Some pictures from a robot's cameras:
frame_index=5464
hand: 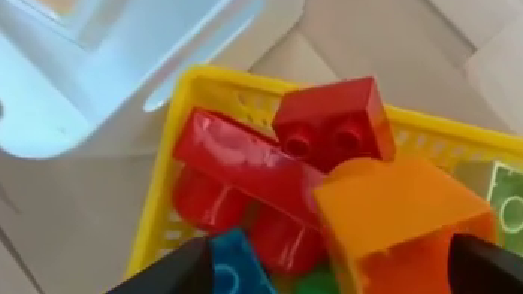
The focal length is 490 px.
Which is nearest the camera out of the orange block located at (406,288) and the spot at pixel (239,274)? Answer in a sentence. In this photo, of the orange block located at (406,288) and the spot at pixel (239,274), the one closer to the camera is the orange block located at (406,288).
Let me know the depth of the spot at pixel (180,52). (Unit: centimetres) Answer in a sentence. The camera sees the spot at pixel (180,52) at a depth of 15.7 centimeters.
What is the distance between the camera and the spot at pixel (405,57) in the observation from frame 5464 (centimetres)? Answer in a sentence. Looking through the camera, the spot at pixel (405,57) in the observation from frame 5464 is about 22.4 centimeters away.
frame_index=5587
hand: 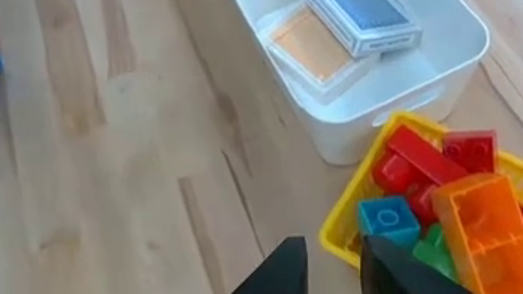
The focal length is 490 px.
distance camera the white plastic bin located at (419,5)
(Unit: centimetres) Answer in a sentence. The distance between the lens and the white plastic bin located at (419,5) is 39.7 centimeters.
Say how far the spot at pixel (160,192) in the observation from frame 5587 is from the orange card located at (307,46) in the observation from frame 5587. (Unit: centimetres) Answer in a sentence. Measured point to point, the spot at pixel (160,192) in the observation from frame 5587 and the orange card located at (307,46) in the observation from frame 5587 are 17.3 centimeters apart.
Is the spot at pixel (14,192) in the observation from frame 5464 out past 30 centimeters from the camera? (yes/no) no
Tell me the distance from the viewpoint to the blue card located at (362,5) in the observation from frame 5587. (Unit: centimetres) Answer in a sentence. Along the camera's viewing axis, the blue card located at (362,5) in the observation from frame 5587 is 41.1 centimeters out.
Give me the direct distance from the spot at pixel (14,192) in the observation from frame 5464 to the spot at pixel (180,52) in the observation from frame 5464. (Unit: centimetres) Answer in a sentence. As the crow flies, the spot at pixel (14,192) in the observation from frame 5464 to the spot at pixel (180,52) in the observation from frame 5464 is 14.0 centimeters.
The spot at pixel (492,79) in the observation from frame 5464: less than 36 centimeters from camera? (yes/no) yes
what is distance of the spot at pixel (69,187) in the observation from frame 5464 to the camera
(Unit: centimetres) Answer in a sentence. The spot at pixel (69,187) in the observation from frame 5464 appears at a camera distance of 24.1 centimeters.
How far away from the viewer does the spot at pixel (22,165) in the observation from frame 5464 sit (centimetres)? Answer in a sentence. The z-distance from the camera to the spot at pixel (22,165) in the observation from frame 5464 is 24.6 centimeters.
